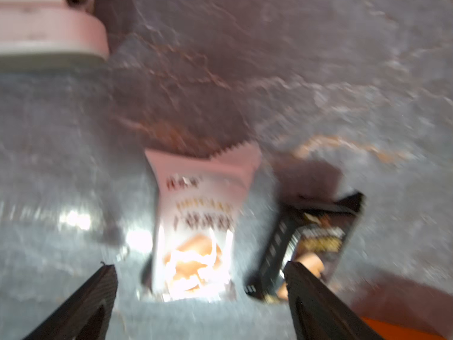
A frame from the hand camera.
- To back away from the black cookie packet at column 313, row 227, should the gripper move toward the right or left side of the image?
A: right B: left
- B: left
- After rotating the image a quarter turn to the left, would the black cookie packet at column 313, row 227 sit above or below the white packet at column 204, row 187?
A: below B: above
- B: above
